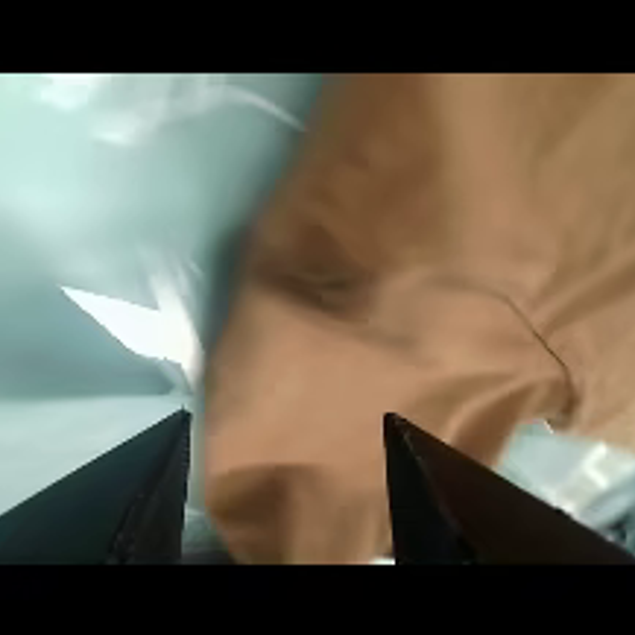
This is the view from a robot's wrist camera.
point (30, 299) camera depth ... 15.3 cm
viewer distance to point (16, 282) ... 14.9 cm
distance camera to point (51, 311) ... 15.8 cm
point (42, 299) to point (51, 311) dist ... 0.4 cm
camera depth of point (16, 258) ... 14.5 cm
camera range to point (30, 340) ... 16.0 cm
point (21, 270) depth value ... 14.7 cm
